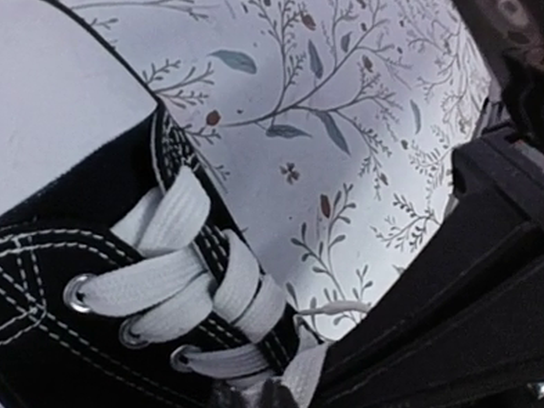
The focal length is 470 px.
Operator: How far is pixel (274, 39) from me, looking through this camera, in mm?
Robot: 225 mm
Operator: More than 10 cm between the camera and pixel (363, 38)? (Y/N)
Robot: Y
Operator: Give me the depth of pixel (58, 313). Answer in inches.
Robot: 3.6 in
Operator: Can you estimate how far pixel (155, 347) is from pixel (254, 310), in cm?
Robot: 2.5 cm
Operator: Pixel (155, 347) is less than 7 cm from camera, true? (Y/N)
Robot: N
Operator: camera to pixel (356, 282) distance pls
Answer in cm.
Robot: 22.4 cm
